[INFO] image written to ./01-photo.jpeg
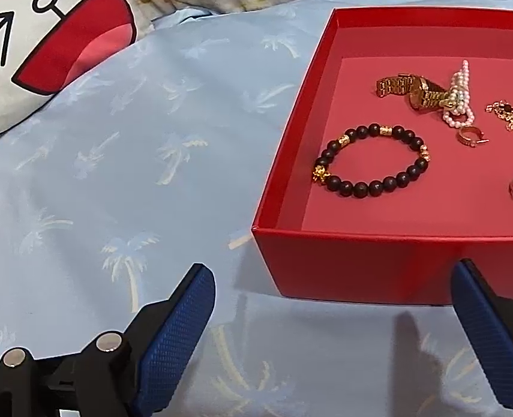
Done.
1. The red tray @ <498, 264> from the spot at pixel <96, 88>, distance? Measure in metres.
0.422
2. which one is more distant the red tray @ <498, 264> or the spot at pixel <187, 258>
spot at pixel <187, 258>
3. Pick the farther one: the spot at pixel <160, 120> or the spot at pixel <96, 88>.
spot at pixel <96, 88>
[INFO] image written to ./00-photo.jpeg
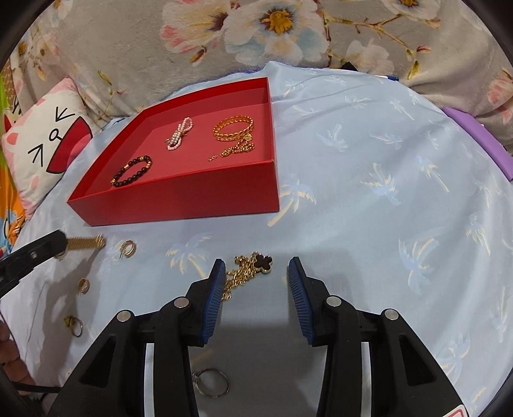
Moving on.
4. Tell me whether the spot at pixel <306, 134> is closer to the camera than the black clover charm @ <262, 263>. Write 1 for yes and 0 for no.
0
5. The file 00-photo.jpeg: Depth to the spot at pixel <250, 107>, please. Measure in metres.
0.295
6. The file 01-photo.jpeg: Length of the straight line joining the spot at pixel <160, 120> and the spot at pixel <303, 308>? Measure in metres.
0.212
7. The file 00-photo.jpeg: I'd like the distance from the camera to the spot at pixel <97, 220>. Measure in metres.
0.178
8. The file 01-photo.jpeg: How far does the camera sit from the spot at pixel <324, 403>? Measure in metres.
0.125
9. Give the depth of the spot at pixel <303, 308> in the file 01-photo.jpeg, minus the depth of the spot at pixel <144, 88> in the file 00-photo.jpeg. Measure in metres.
-0.242
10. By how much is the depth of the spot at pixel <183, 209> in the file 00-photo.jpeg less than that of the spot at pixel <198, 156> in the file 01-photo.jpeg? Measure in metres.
0.097
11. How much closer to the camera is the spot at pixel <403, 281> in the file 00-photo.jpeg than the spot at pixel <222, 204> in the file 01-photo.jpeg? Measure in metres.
0.113
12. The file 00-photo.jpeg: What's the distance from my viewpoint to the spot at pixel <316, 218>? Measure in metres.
0.147
